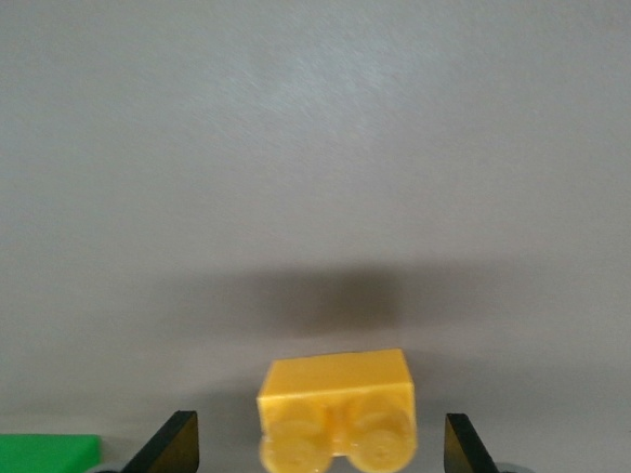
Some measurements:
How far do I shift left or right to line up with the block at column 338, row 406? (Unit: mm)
Roughly 6 millimeters to the right.
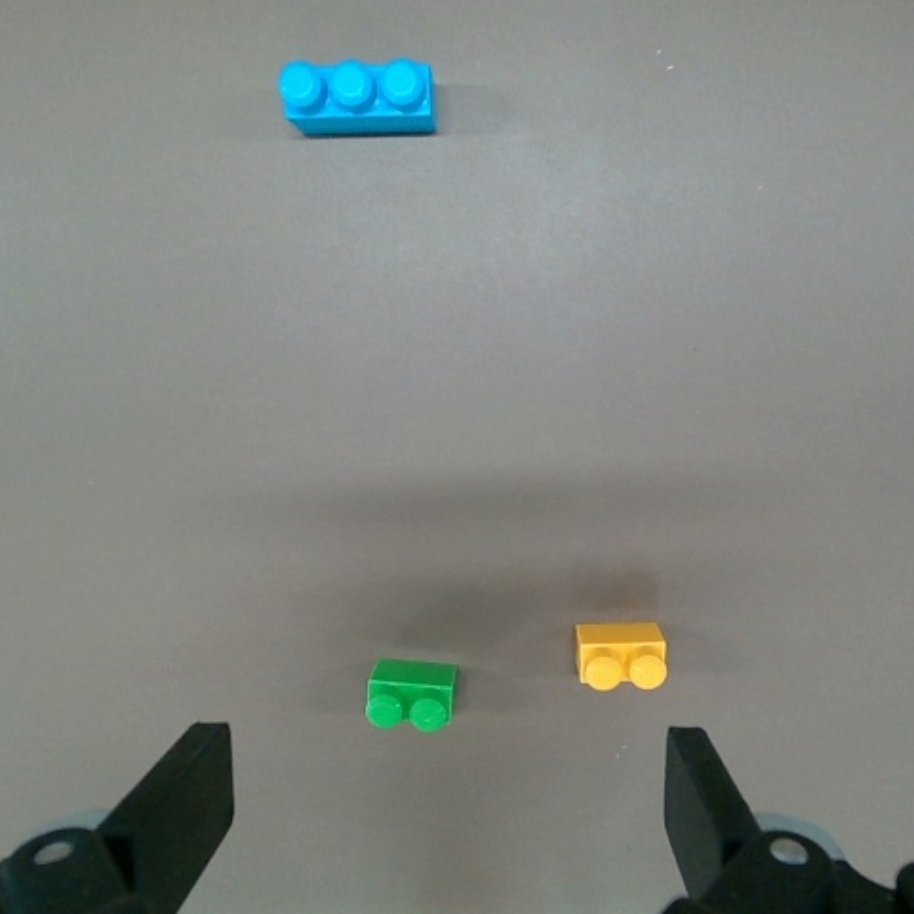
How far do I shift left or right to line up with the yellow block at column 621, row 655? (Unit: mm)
Roughly 97 millimeters to the right.
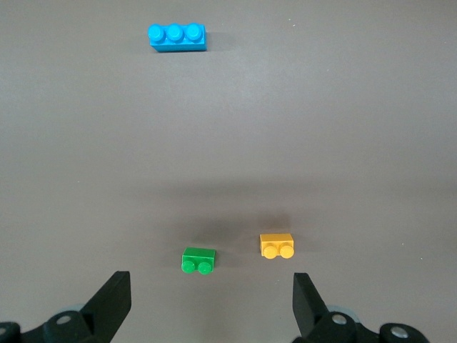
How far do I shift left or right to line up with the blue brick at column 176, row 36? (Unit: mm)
Roughly 80 millimeters to the left.
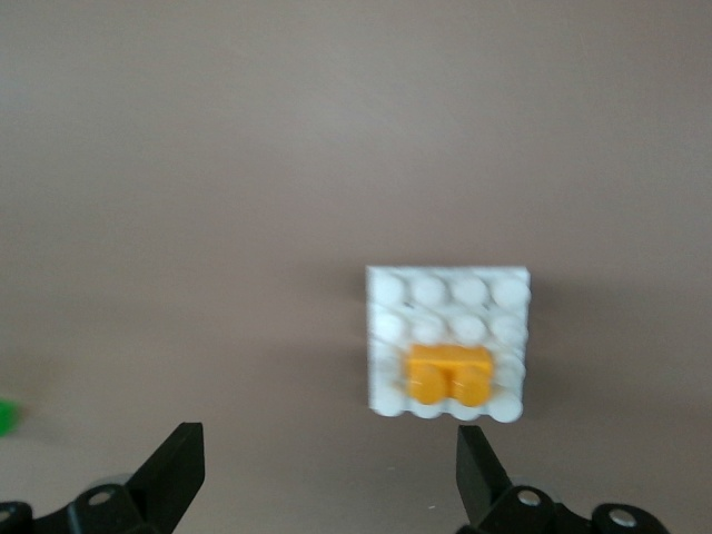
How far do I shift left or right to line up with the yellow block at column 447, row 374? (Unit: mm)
Roughly 76 millimeters to the right.
